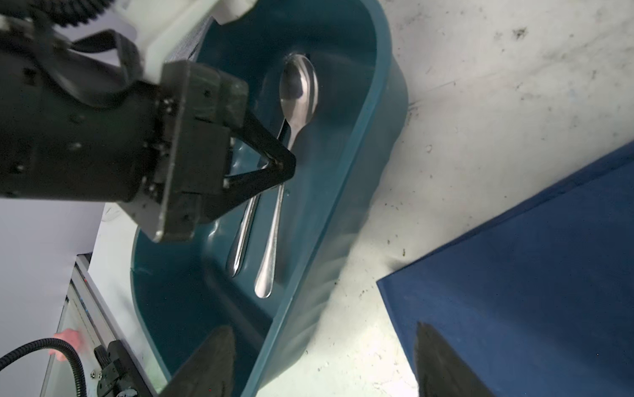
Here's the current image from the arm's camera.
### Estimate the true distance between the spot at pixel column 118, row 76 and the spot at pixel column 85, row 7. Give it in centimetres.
2.7cm

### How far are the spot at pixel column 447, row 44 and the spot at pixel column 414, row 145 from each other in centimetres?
6.1cm

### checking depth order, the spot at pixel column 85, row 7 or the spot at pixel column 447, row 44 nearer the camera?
the spot at pixel column 85, row 7

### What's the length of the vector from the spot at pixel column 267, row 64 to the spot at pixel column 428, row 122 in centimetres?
14.9cm

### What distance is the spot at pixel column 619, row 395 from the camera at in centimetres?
11.7cm

